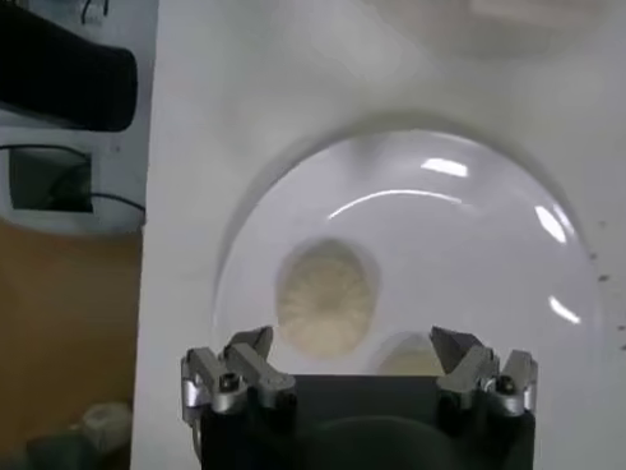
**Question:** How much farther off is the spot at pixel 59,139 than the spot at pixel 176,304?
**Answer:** 497 mm

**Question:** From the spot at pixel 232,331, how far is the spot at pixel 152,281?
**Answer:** 85 mm

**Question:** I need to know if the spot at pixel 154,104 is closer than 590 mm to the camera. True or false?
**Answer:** true

